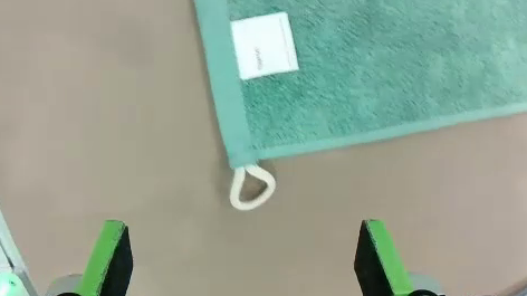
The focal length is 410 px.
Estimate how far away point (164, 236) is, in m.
0.261
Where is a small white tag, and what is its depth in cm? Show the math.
Pixel: (264, 44)
Edge pixels: (236, 51), (293, 40)
Size in pixels = sqrt((293 - 236)**2 + (51 - 40)**2) = 58 px
Physical size ~ 3.2 cm
Distance = focal length * physical size / size in pixels = 410 * 3.2 / 58 = 22.6 cm
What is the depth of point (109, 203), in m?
0.254
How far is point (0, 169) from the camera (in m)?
0.246
